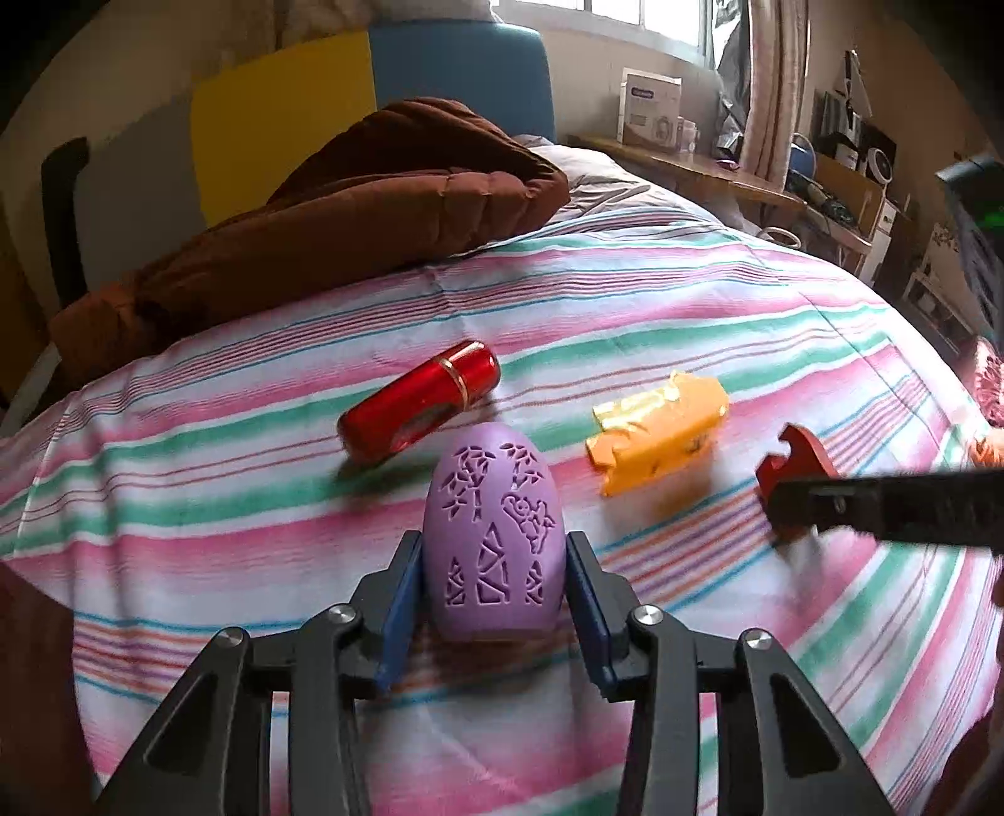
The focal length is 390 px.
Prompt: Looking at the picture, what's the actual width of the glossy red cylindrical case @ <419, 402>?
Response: 2.5 centimetres

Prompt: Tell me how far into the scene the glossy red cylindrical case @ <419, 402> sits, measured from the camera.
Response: 14.5 centimetres

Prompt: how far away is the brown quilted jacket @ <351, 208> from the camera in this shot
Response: 21.1 centimetres

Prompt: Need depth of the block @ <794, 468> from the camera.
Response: 12.1 centimetres

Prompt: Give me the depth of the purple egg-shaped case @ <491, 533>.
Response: 9.9 centimetres

